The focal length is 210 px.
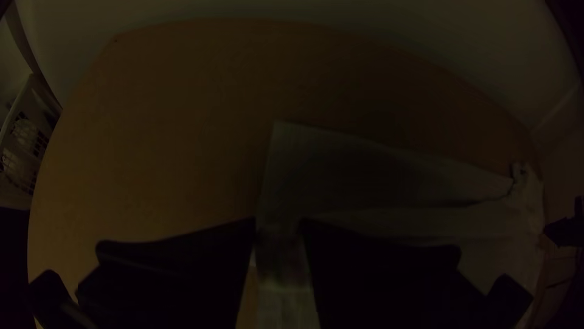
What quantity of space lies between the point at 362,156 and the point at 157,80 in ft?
0.698

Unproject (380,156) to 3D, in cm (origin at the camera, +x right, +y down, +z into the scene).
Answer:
(8.0, -0.9, 15.3)

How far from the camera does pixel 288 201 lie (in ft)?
0.442

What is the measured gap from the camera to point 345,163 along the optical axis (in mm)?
148

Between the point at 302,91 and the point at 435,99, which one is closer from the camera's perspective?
the point at 302,91

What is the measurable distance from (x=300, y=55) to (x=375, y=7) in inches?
6.96

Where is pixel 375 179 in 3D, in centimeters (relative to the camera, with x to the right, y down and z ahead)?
(7.2, 0.9, 14.4)

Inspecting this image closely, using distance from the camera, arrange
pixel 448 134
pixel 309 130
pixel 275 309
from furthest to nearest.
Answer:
pixel 448 134 → pixel 309 130 → pixel 275 309

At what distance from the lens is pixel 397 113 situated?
0.198m

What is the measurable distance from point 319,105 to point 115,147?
0.196 metres

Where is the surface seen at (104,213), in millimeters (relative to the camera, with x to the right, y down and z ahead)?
(-144, 39, 127)

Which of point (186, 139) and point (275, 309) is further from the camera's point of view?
point (186, 139)

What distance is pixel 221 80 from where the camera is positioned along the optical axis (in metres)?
0.189

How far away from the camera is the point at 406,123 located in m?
0.195

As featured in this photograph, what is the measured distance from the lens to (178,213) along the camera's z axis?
5.38 inches

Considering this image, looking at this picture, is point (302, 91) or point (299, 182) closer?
point (299, 182)

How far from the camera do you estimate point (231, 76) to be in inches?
7.57

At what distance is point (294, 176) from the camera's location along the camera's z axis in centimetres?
14.3

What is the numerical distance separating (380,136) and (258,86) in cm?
12.5

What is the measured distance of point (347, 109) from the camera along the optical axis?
7.45 inches

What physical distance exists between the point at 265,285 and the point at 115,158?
16.3 cm

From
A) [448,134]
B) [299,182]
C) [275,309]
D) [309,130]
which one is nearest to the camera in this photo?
[275,309]

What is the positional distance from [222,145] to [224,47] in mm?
134
